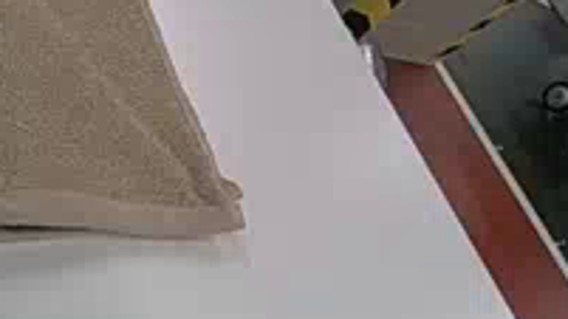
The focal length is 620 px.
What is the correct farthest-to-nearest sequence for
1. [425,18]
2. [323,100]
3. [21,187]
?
[425,18], [323,100], [21,187]

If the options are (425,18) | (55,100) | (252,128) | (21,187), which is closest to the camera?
(21,187)

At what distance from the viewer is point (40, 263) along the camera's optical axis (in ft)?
0.867

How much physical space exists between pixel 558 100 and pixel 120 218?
4.240 meters

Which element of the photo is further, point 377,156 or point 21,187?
point 377,156

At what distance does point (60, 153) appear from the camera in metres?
0.294

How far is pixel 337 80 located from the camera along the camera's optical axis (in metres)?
0.549

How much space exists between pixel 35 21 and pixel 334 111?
0.856ft

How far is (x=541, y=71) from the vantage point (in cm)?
464.8

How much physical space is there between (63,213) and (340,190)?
0.232 meters

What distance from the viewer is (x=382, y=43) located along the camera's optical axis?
274.3cm

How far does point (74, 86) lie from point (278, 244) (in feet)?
0.504

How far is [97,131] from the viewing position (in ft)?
1.043

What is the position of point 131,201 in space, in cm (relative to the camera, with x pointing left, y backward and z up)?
(7.9, -31.0, -2.2)

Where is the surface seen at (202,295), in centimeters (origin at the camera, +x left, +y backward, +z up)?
(4.3, -31.7, -7.1)

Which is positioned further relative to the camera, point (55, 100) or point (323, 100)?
point (323, 100)

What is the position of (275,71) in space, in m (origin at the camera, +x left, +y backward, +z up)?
(0.008, -0.487, 0.069)

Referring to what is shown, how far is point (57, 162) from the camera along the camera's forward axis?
0.953 feet

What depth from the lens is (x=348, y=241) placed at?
429mm

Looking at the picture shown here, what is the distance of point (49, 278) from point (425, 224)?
33.0 cm

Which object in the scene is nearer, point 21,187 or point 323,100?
point 21,187

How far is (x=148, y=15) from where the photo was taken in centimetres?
39.8

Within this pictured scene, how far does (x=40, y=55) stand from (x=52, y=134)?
5.1 cm
